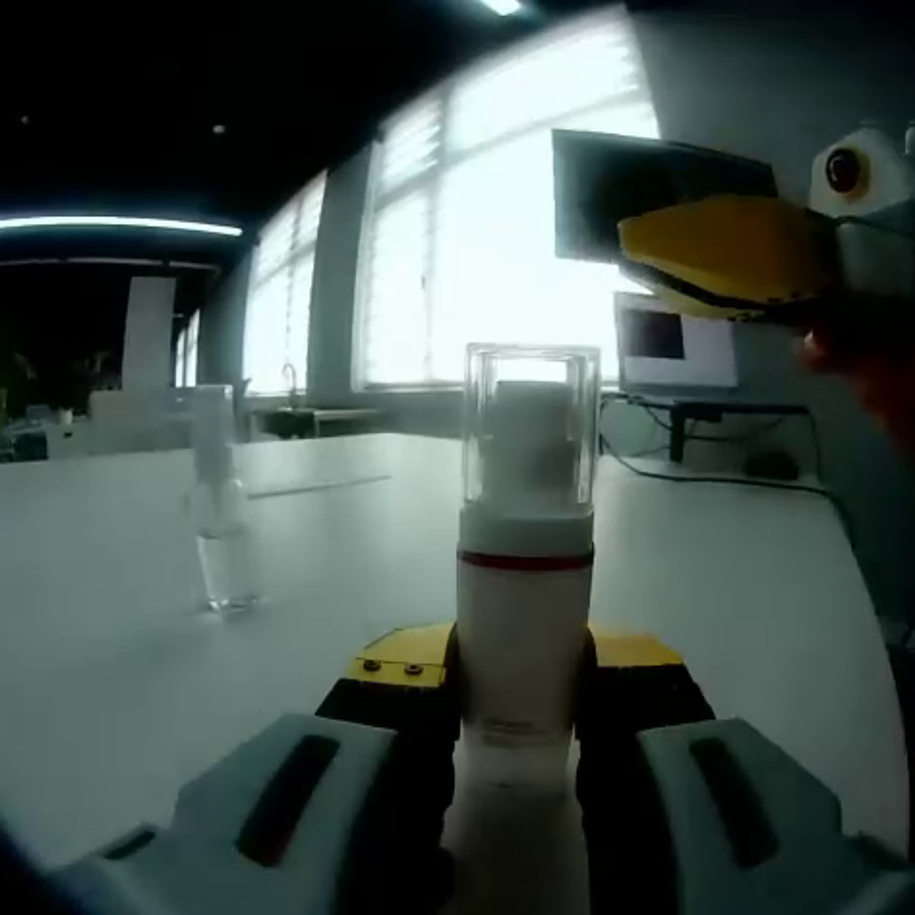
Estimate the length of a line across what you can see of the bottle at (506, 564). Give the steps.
Physical size ≈ 3.0 cm
Edges: (459, 563), (590, 568)
Size in the image = √((590 - 459)² + (568 - 563)²) = 131 px
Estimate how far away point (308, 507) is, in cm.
43.8
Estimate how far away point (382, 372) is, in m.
2.084
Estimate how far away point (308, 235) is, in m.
2.561
